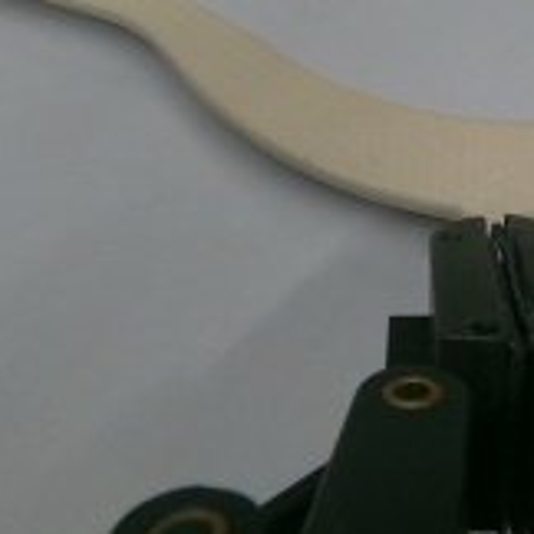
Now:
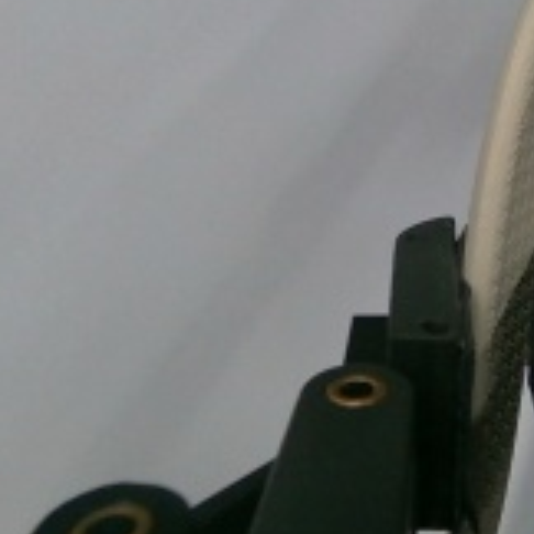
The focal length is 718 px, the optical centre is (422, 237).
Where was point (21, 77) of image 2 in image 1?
out of view
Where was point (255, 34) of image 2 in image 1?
out of view
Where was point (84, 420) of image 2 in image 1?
out of view
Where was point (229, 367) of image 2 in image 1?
out of view
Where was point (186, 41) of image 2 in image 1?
out of view
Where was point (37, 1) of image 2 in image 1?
out of view
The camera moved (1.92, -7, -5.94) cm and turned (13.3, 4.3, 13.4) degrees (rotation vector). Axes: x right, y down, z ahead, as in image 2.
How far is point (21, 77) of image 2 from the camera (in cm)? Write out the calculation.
In image 1: out of view, so can't triangulate
Depth by eye ≈ 30.4 cm
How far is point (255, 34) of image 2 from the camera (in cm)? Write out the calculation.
In image 1: out of view, so can't triangulate
Depth by eye ≈ 31.5 cm
